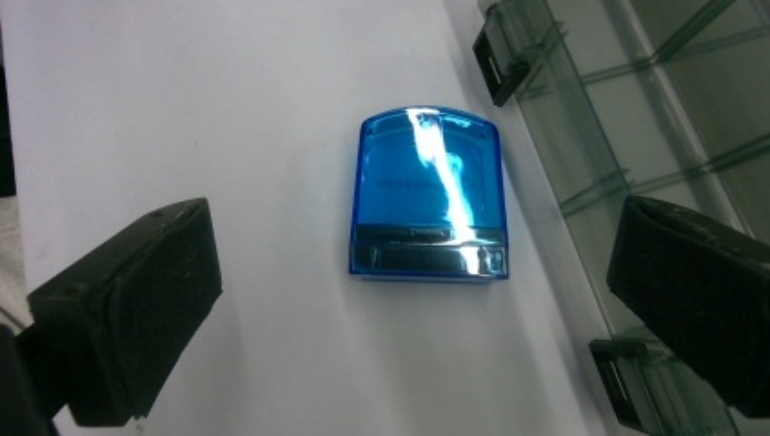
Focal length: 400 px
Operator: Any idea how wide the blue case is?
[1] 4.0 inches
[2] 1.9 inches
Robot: [2] 1.9 inches
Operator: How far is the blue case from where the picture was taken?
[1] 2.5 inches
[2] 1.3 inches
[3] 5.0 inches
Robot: [3] 5.0 inches
